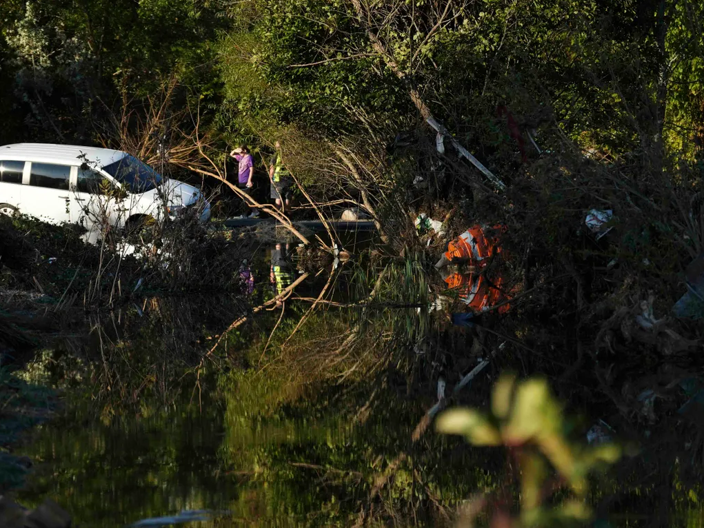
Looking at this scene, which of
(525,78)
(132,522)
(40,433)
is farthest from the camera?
(525,78)

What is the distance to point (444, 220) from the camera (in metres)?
33.3

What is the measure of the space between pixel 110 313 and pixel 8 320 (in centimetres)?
555

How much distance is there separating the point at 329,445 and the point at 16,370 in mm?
6318

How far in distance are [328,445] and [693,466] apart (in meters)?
2.69

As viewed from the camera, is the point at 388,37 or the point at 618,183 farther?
the point at 388,37

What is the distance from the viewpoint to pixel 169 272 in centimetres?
3474

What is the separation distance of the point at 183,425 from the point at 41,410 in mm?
1156

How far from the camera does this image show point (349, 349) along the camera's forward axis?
25.5m

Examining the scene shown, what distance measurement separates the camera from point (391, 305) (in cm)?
3234

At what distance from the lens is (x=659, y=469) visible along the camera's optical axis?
14062mm

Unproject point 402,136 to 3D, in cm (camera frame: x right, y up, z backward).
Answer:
(75, 188, -3638)

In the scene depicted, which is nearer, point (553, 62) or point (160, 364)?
point (160, 364)

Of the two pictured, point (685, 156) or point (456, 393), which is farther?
point (685, 156)

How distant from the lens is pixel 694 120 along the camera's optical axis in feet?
148

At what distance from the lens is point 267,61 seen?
138 ft

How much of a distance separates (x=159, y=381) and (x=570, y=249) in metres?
6.74

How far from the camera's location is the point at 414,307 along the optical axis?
32.0 metres

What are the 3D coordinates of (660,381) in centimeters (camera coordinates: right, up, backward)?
(257, -98, -2043)

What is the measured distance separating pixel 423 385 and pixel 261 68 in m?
22.4

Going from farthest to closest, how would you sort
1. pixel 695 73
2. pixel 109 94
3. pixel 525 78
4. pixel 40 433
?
1. pixel 109 94
2. pixel 695 73
3. pixel 525 78
4. pixel 40 433

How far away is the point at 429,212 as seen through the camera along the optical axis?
3490cm

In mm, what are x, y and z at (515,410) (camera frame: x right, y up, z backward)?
(193, -173, -2902)
